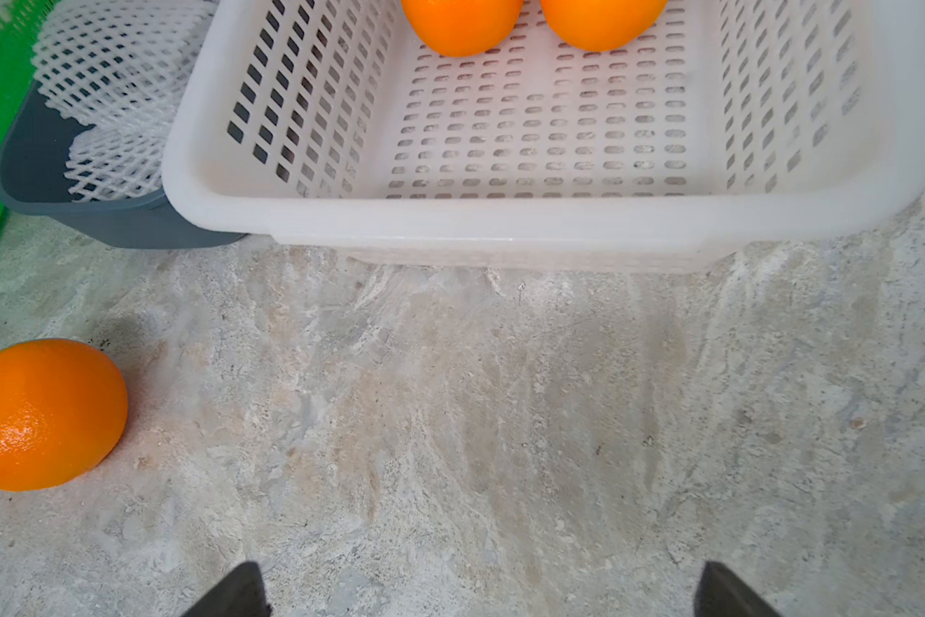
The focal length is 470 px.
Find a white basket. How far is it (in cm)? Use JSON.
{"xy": [772, 112], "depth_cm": 20.3}
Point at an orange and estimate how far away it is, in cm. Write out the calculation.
Pixel: (39, 407)
Edges: (26, 342), (50, 486)
Span in the image = √((50 − 26)² + (486 − 342)²) = 146 px
Actual span ≈ 7.2 cm
Depth = focal length × actual span ÷ span in the image = 470 × 7.2 ÷ 146 = 23.2 cm
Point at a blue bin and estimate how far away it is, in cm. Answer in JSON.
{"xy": [127, 223], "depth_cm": 27.6}
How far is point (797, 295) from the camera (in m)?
0.225
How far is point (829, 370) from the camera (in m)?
0.211
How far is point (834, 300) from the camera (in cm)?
22.0
